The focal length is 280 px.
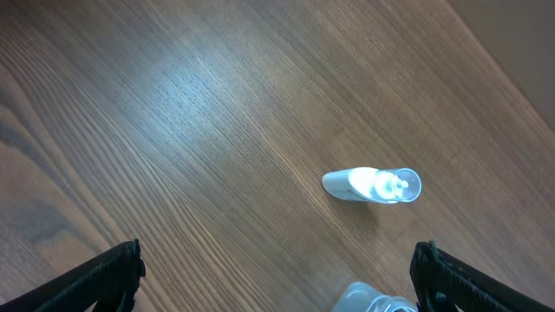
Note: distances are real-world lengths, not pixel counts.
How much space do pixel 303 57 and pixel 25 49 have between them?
1.131 ft

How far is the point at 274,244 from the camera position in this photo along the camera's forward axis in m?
0.357

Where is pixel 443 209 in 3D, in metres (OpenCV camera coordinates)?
(0.239, 0.076, 0.406)

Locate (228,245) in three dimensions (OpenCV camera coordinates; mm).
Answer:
(-62, 110, 347)

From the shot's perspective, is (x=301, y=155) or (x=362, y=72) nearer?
(x=301, y=155)

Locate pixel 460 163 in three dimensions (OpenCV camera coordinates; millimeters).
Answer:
(273, 10, 420)

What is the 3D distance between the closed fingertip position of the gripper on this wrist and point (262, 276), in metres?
0.280

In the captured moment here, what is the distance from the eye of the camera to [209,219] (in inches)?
13.65

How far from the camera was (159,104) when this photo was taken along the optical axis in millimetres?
353

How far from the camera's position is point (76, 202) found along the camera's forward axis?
32.3cm

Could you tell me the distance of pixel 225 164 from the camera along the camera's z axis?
358mm

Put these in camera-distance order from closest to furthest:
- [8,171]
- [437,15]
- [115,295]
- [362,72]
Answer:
[115,295]
[8,171]
[362,72]
[437,15]

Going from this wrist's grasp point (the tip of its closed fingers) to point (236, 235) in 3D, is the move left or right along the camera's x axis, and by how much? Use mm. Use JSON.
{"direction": "left", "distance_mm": 52}

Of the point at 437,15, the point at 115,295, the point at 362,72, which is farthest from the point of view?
the point at 437,15

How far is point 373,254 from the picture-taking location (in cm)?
37.8

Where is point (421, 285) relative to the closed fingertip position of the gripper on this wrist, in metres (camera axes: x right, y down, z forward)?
(0.047, 0.008, -0.006)

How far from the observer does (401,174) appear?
0.859ft

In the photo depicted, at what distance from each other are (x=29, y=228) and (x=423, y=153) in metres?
0.508

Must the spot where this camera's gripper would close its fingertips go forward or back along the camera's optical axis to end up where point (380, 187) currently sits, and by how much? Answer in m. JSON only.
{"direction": "forward", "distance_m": 0.175}

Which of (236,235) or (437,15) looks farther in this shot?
(437,15)

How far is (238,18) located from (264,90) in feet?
0.354

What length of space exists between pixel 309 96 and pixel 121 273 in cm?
34.1

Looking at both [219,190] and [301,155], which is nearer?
[219,190]

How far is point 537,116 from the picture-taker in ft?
1.500

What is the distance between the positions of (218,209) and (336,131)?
189 mm

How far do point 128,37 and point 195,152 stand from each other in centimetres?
17.1

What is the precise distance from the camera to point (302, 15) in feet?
1.328
